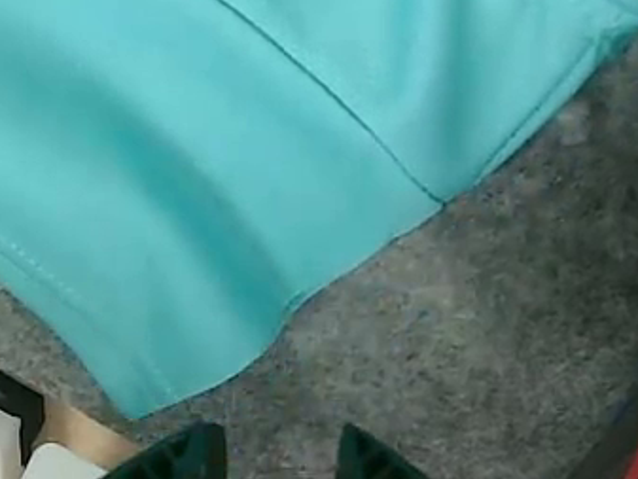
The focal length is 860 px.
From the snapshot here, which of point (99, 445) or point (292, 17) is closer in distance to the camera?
point (292, 17)

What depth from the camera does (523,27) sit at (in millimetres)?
170

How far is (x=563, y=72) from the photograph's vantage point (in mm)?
174

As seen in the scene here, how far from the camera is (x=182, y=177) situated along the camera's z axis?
0.587 feet

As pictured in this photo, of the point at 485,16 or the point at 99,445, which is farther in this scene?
the point at 99,445

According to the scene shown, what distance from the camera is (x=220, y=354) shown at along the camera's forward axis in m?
0.19

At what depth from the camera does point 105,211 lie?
0.18 meters

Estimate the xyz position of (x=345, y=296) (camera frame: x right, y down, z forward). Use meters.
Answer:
(0.006, 0.013, 0.197)

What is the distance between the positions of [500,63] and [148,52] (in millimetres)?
69

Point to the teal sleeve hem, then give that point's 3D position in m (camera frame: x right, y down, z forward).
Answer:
[137, 84], at (-0.037, -0.031, 0.174)

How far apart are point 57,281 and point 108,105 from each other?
0.04 metres

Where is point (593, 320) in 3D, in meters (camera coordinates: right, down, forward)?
(0.062, 0.019, 0.200)

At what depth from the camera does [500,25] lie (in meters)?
0.17

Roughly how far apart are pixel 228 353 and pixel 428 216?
54mm

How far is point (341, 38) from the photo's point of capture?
0.17 metres

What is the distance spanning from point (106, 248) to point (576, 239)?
102 mm

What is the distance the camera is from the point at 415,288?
0.20 metres
